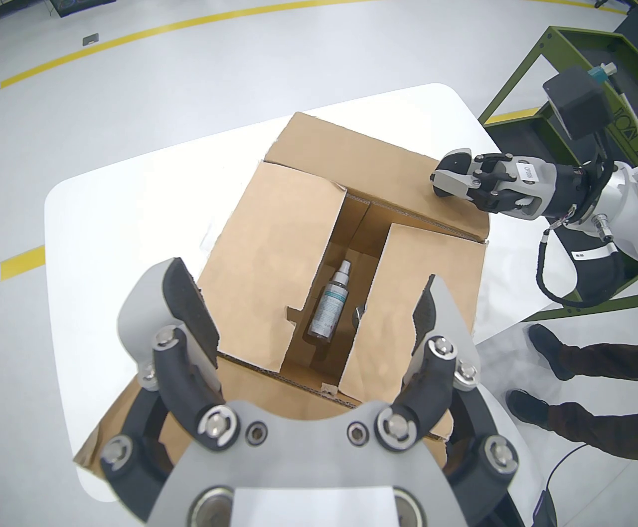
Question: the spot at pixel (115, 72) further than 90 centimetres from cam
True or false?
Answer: True.

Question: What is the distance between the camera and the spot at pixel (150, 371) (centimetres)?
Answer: I'd estimate 7.8 centimetres.

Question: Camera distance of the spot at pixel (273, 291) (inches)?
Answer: Depth: 10.1 inches.

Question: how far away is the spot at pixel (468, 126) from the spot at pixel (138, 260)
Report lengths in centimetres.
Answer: It's about 79.2 centimetres.

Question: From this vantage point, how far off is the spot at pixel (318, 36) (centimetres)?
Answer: About 159.6 centimetres from the camera.

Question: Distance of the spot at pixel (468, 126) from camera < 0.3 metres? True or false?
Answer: False.

